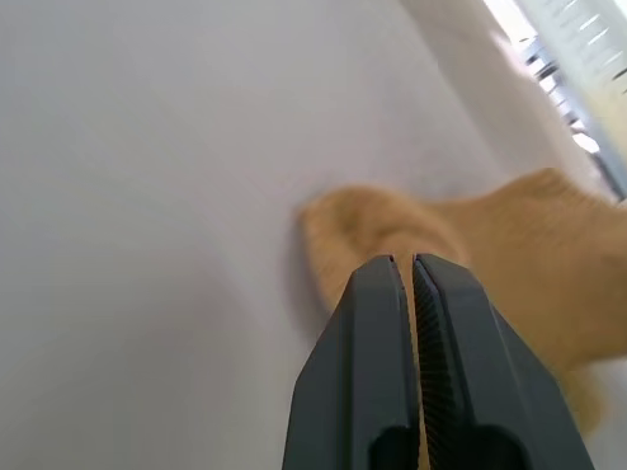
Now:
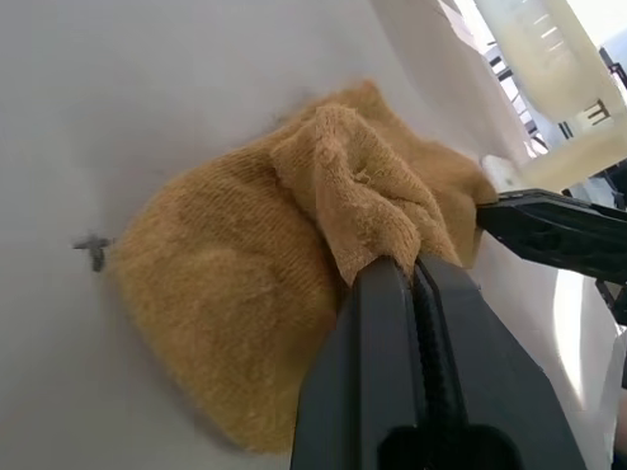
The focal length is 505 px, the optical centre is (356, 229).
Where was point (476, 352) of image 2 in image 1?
on the gripper
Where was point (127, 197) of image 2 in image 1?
hidden
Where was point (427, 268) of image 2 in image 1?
on the gripper
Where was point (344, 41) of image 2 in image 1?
[436, 134]
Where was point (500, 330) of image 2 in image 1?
on the gripper
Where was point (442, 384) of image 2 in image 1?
on the gripper
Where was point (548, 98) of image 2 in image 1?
out of view
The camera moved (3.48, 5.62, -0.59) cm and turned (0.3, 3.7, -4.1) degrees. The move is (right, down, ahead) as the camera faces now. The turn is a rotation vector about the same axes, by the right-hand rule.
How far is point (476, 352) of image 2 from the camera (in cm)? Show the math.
In image 1: it moves with the camera, so can't triangulate
Depth by eye ≈ 6.7 cm
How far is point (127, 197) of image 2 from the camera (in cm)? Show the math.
In image 1: hidden, so can't triangulate
Depth by eye ≈ 10.9 cm
